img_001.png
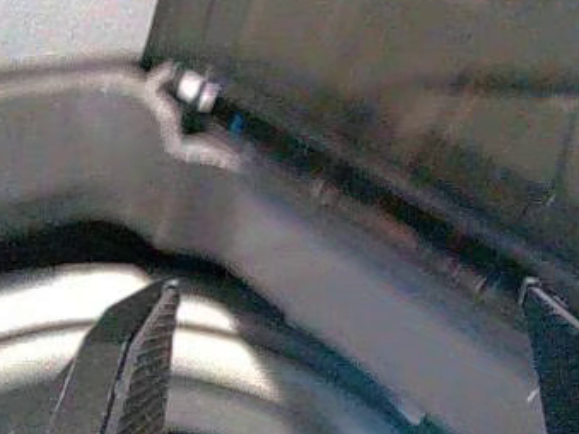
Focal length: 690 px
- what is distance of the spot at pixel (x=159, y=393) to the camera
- 9.5 cm.
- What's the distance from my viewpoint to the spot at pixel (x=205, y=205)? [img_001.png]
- 39.8 cm.
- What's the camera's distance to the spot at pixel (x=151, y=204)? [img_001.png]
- 41.6 cm.
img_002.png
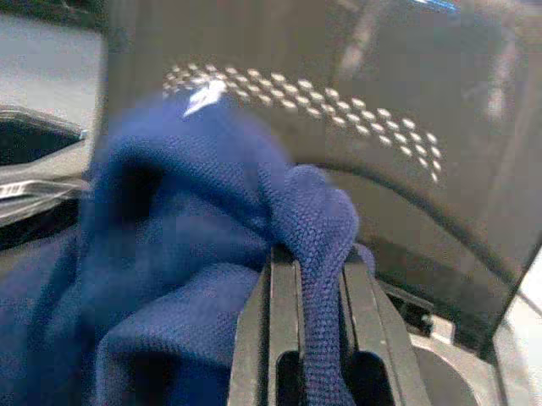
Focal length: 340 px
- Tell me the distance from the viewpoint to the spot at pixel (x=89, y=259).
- 12.1 cm.
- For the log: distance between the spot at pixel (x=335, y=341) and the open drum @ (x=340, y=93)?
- 25.8 cm.
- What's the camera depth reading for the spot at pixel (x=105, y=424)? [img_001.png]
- 7.7 cm.
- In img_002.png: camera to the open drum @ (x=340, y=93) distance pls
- 29.5 cm.
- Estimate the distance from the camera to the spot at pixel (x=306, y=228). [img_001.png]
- 36.8 cm.
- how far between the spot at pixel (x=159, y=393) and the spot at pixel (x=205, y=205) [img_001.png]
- 30.7 cm.
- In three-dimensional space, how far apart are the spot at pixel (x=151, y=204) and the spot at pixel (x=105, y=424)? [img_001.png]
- 34.6 cm.
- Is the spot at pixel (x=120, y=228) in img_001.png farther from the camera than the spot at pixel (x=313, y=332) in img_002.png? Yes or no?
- Yes.
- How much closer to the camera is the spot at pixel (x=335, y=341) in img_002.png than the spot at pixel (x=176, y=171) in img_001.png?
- 33.3 cm.
